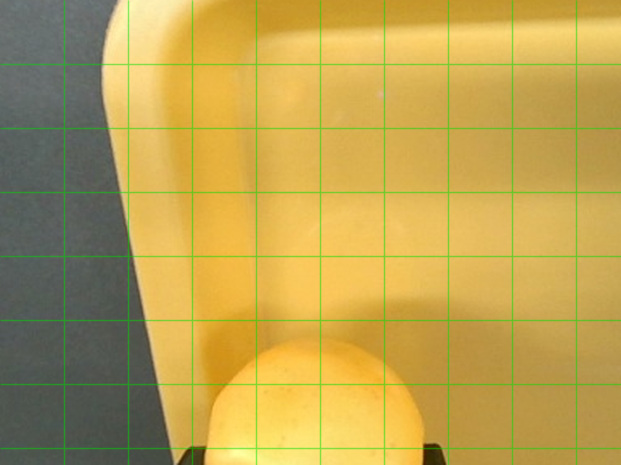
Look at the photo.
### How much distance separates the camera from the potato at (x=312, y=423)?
Roughly 13.8cm from the viewpoint.

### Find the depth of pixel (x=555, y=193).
17.0cm from the camera.

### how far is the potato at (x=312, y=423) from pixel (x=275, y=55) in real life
That's roughly 9.4cm.

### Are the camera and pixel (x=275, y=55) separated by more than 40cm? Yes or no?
no

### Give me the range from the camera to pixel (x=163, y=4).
14.1cm, roughly.

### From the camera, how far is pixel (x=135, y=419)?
It's 21.8cm away.

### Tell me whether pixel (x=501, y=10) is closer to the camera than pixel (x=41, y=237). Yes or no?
yes

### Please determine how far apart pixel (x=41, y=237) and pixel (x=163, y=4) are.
Straight line: 9.3cm.

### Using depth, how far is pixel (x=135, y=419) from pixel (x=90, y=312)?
My estimate is 4.2cm.

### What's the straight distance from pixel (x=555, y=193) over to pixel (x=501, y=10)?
Looks like 5.2cm.

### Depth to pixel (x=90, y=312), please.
Roughly 20.5cm from the viewpoint.

